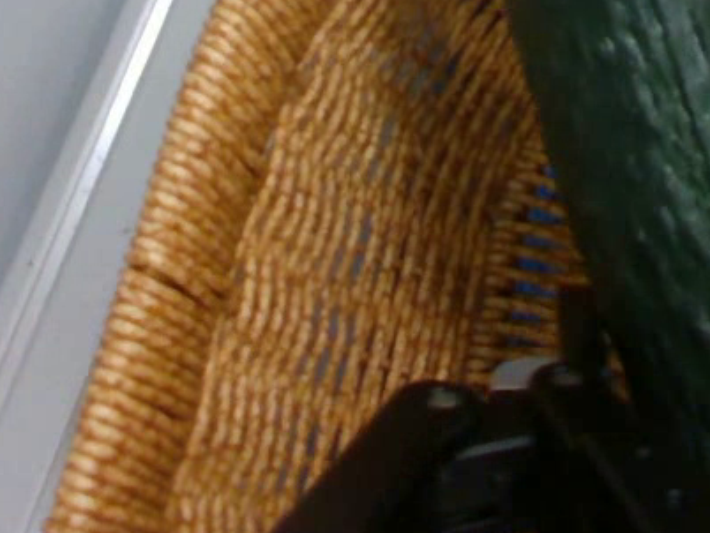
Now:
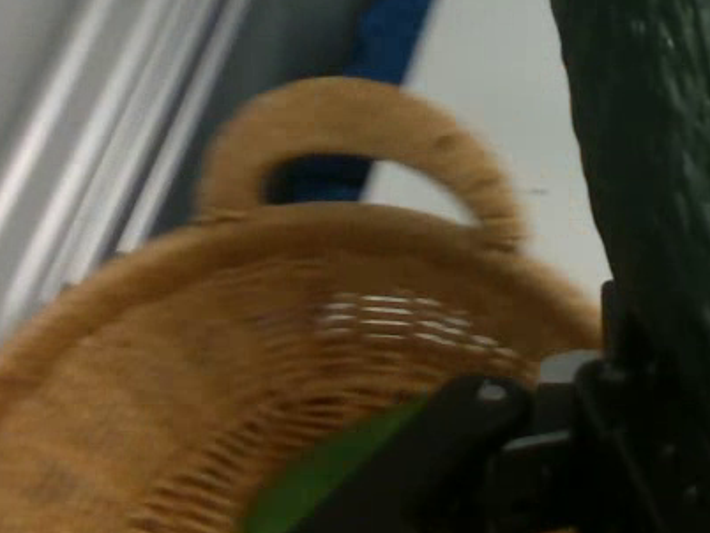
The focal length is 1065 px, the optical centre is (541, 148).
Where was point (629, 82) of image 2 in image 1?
moved
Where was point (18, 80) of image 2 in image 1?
out of view
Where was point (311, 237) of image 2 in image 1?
out of view
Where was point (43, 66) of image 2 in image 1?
out of view
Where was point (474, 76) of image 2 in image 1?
out of view
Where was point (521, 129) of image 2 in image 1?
out of view
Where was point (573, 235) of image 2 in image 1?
out of view
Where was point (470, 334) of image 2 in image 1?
out of view
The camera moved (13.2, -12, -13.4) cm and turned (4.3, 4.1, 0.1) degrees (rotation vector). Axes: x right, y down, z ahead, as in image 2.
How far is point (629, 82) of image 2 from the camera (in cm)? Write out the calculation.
Same point in image 1: it moved, so can't triangulate
Estimated depth ≈ 13.0 cm
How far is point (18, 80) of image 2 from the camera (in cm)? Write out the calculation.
Same point in image 1: out of view, so can't triangulate
Estimated depth ≈ 52.8 cm
